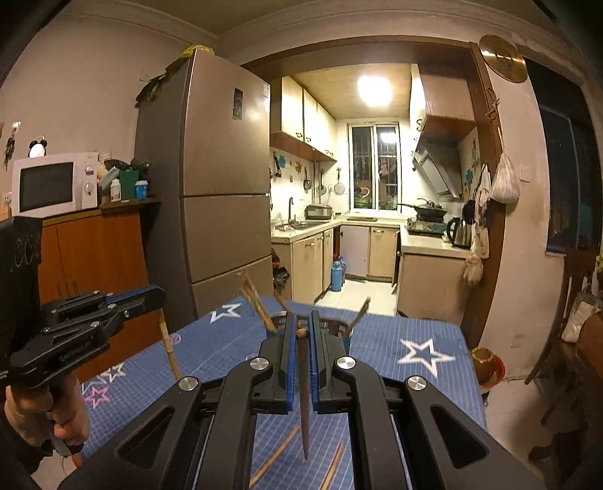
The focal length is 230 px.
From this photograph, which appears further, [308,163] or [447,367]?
[308,163]

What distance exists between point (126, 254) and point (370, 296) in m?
2.393

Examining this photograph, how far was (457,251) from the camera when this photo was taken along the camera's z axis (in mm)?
1242

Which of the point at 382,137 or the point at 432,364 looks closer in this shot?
the point at 432,364

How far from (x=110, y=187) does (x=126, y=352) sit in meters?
0.732

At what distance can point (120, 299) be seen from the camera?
0.135 m

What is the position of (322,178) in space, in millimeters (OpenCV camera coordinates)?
(334, -1171, 3350)

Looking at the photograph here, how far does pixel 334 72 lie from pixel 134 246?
2.178 metres

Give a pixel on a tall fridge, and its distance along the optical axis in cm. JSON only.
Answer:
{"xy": [222, 181], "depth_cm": 94.4}

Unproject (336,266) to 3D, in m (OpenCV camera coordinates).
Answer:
(0.425, 0.116, 2.742)

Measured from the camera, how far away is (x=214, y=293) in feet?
3.173

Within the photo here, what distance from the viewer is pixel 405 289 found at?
1.442 meters

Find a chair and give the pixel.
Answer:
(565, 309)

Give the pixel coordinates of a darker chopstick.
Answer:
(303, 407)

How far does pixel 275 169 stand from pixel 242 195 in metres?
1.546

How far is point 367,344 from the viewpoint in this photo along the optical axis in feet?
1.762

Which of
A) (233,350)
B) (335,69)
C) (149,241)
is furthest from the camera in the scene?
(335,69)

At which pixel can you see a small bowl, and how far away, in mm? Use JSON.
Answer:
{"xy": [486, 362], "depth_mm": 817}

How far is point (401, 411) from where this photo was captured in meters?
0.062

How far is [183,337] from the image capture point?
1.850 feet

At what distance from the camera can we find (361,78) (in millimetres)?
1744
